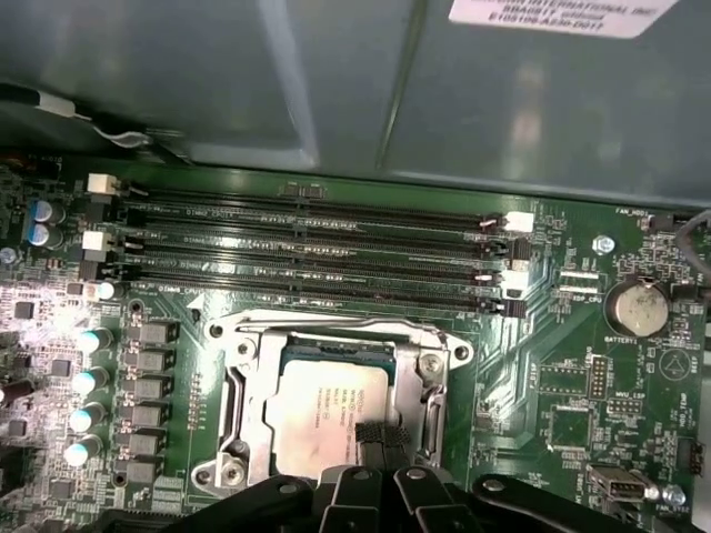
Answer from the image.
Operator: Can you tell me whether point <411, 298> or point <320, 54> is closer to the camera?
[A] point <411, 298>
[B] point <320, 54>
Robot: [B]
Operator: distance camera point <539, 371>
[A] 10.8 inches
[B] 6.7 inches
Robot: [B]
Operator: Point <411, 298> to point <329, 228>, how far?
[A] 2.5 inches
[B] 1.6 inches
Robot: [B]
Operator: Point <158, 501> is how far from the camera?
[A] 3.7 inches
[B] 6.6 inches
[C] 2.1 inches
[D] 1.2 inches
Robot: [B]
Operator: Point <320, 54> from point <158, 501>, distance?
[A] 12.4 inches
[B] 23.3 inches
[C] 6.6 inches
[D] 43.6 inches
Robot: [C]
